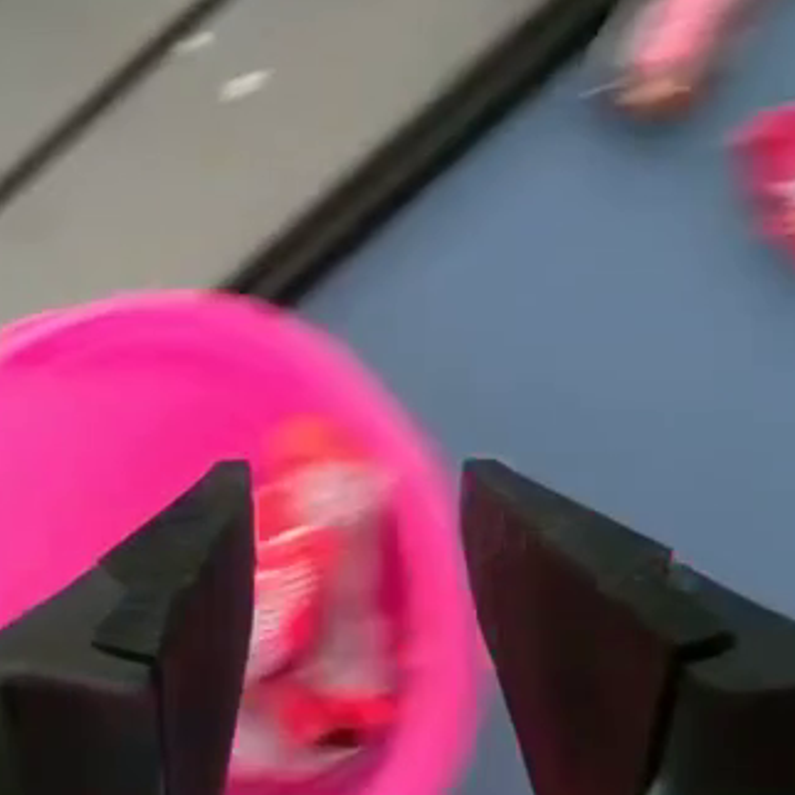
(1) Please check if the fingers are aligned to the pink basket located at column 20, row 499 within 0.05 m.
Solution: Nope
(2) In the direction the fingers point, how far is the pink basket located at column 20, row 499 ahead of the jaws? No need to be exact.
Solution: 11 cm along the approach axis.
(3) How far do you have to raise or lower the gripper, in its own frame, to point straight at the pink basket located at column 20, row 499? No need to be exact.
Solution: It's 6 cm down in the gripper's frame.
